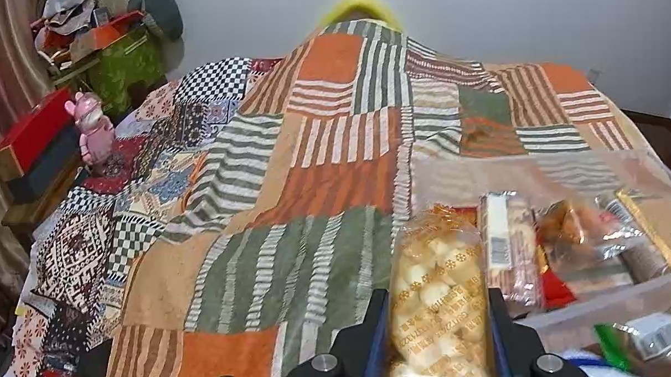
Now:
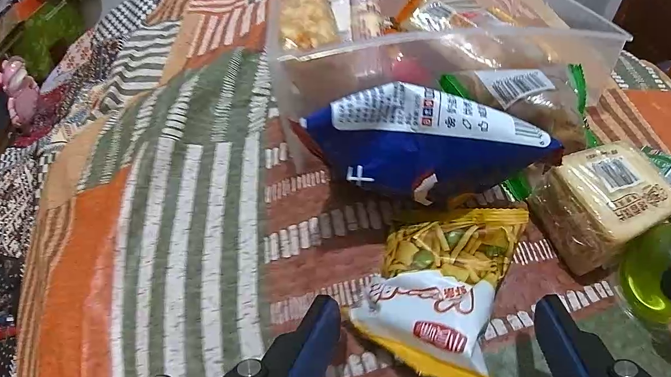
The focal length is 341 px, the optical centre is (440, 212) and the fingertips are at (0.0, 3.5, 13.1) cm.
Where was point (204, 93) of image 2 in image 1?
[342, 270]
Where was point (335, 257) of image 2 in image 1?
out of view
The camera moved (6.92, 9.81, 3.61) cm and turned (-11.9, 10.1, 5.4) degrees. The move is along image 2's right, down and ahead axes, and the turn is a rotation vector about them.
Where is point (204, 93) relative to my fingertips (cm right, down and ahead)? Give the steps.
In image 1: (342, 270)
Lens distortion: too large to triangulate
Depth ≈ 21.4 cm
Right of the camera ≈ -19.0 cm
Down from the camera ≈ -9.6 cm
From the fingertips = (right, down, depth) - fingertips = (-19.0, -9.6, 21.4) - (0.0, 3.5, 13.1) = (-19.0, -13.1, 8.3) cm
Would closing now pinch that exact spot? no
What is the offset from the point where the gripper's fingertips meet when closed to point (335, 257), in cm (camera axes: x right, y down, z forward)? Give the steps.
In image 1: out of view, so can't triangulate
Depth ≈ 16.0 cm
Right of the camera ≈ -5.1 cm
Down from the camera ≈ 2.2 cm
From the fingertips = (right, down, depth) - fingertips = (-5.1, 2.2, 16.0) - (0.0, 3.5, 13.1) = (-5.1, -1.3, 2.9) cm
Would closing now pinch that exact spot? no
